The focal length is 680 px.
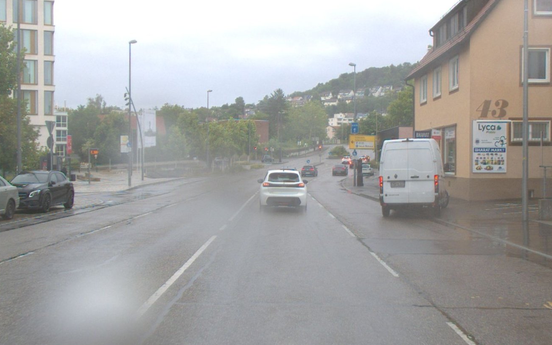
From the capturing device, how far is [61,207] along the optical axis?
91.0 feet

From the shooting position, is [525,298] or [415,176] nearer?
[525,298]

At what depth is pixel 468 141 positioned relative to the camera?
30.3 meters

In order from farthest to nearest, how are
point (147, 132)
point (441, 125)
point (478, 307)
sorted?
1. point (147, 132)
2. point (441, 125)
3. point (478, 307)

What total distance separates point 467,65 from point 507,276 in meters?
22.1

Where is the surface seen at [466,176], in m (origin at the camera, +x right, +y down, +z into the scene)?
(8.68, 0.18, 30.70)

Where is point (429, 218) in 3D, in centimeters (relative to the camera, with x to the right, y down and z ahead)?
(483, 138, 2123)

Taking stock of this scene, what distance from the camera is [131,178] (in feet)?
175

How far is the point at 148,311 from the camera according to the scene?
732 centimetres

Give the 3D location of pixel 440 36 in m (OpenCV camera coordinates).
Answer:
(9.38, -7.39, 38.49)

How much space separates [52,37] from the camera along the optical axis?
3174 inches

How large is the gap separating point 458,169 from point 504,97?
4.01m

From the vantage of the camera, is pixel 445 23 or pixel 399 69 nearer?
pixel 445 23

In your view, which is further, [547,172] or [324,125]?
[324,125]

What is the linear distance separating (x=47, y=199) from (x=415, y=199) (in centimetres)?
1326

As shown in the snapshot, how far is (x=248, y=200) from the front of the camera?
30.5m

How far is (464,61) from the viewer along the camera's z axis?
3093 cm

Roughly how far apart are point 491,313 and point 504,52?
974 inches

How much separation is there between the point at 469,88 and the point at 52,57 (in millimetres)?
60225

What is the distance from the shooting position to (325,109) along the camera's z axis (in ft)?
194

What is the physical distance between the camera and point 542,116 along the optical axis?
98.1ft

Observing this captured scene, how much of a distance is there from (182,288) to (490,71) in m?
24.5

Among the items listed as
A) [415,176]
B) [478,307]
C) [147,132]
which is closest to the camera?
[478,307]
